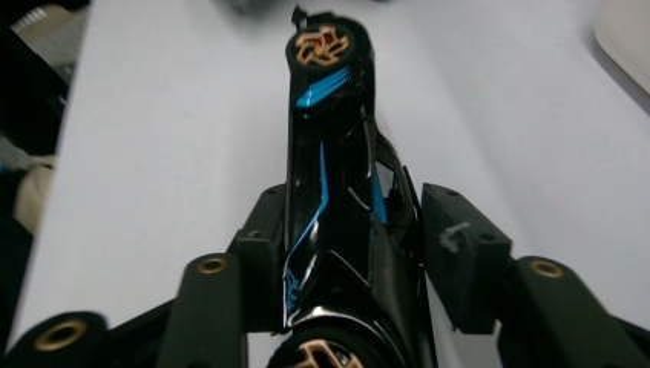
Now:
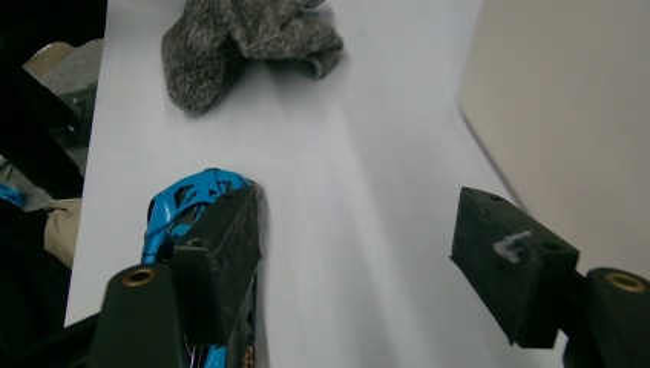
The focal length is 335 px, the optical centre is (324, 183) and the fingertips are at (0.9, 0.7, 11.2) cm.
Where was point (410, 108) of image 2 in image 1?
[515, 40]
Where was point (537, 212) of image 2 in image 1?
out of view
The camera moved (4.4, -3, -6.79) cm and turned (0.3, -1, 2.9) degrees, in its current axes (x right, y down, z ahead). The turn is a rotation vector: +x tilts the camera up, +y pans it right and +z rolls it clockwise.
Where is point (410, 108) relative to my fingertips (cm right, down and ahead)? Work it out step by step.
Match in image 1: (515, 40)
Lens distortion: small
Corrected for the turn = (515, 40) rotated by (-0.3, 1, -2.9) degrees = (515, 31)
Disparity in x = 515 − 410 = 105 px
Pixels from centre = 515 − 324 = 191 px
Depth = (focal length × move right − pixels from centre × move ahead) ÷ disparity = (335 × 4.4 − 191 × (-6.79)) ÷ 105 = (1474 − (-1296.89)) ÷ 105 = 2770.89 ÷ 105 = 26.4 cm
Right of the camera = (x − centre x) × depth ÷ focal length = (410 − 324) × 26.4 ÷ 335 = 6.8 cm
Down from the camera = (y − centre y) × depth ÷ focal length = (108 − 183) × 26.4 ÷ 335 = -5.9 cm
From the fingertips = (right, down, depth) − fingertips = (6.8, -5.9, 26.4) − (0.9, 0.7, 11.2) = (5.9, -6.6, 15.2) cm
If I closed now, would that point be between the fingertips? no
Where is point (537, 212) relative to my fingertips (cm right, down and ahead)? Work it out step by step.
Match in image 1: out of view, so can't triangulate
Depth ≈ 19.7 cm
Right of the camera ≈ 12.7 cm
Down from the camera ≈ 1.7 cm
From the fingertips = (right, down, depth) − fingertips = (12.7, 1.7, 19.7) − (0.9, 0.7, 11.2) = (11.8, 1.0, 8.5) cm
If I closed now, would that point be between the fingertips? no
